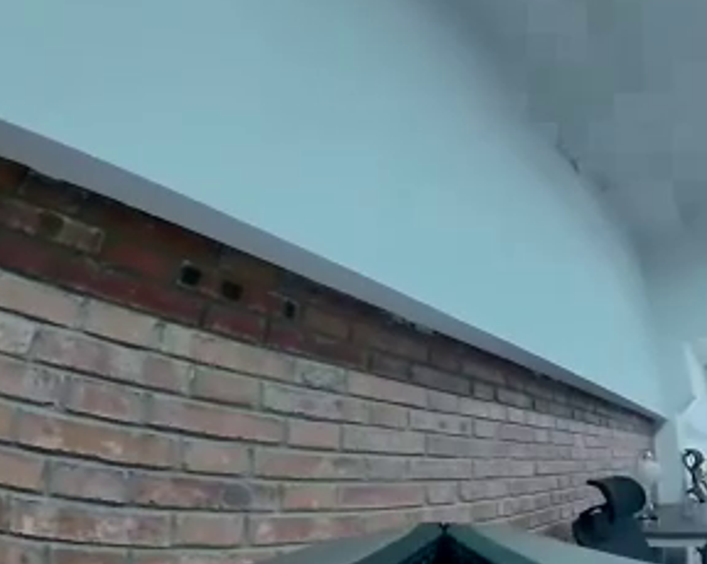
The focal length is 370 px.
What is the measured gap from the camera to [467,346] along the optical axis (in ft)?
3.496

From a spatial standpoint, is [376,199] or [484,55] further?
[484,55]

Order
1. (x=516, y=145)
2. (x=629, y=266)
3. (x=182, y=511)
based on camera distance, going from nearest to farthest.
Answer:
1. (x=182, y=511)
2. (x=516, y=145)
3. (x=629, y=266)

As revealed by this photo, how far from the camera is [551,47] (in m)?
1.801

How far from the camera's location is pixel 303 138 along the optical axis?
0.751m

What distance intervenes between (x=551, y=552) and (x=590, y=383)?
5.216ft

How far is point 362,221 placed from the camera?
771 millimetres

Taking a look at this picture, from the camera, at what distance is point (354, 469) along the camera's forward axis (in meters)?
0.718

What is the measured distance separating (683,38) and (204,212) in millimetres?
2730

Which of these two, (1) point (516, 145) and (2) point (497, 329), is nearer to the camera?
(2) point (497, 329)

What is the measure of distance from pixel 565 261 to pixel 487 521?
1.149 metres

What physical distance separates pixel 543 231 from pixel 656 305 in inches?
93.41

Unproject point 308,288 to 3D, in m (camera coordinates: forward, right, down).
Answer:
(0.810, -0.097, 0.012)

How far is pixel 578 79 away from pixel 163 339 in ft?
8.202

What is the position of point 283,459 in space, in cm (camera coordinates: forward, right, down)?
(64.9, -14.0, 32.1)

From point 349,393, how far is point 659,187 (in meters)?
3.149

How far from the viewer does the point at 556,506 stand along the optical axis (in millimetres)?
1080

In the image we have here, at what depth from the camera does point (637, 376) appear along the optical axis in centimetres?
175.5

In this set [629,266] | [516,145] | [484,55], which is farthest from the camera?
[629,266]

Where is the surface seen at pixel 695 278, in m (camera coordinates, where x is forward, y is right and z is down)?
(2.446, 3.030, -0.151)

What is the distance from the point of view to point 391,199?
0.853 m

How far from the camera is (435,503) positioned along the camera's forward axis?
2.611 ft

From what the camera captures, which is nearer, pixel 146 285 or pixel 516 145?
pixel 146 285
